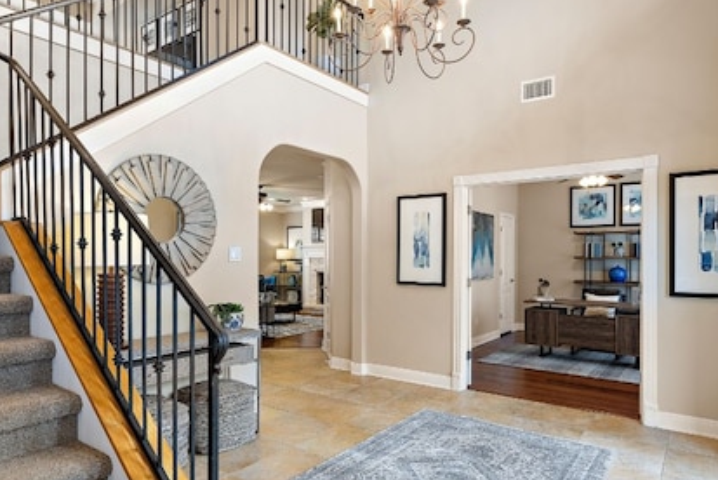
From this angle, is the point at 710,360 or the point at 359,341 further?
the point at 359,341

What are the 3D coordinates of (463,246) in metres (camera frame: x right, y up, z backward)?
(1.13, -0.08, -5.32)

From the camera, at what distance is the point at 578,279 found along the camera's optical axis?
9.11 metres

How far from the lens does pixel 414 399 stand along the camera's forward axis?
4.86 meters

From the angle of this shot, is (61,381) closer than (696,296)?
Yes

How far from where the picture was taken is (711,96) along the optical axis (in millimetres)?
4034

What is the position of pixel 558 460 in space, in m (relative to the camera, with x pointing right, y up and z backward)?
(1.40, -1.55, -3.35)

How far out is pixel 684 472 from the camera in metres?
3.22

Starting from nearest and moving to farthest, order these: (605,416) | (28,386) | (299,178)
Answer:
(28,386)
(605,416)
(299,178)

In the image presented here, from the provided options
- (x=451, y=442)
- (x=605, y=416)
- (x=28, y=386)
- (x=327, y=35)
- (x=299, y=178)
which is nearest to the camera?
(x=28, y=386)

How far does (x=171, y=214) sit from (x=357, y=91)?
114 inches

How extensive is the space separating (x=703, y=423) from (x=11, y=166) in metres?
5.29

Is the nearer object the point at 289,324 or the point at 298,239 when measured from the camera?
the point at 289,324

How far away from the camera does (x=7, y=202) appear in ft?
9.40

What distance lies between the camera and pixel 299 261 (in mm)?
13850

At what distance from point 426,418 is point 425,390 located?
0.96 meters

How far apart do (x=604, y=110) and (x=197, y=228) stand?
3768mm

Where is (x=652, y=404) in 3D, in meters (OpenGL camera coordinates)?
(2.52, -1.42, -4.13)

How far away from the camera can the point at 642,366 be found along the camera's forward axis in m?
4.24

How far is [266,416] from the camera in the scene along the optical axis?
4254 mm

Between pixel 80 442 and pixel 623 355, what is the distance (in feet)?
21.4

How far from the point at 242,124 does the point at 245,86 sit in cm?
36

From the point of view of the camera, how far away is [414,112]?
573 centimetres
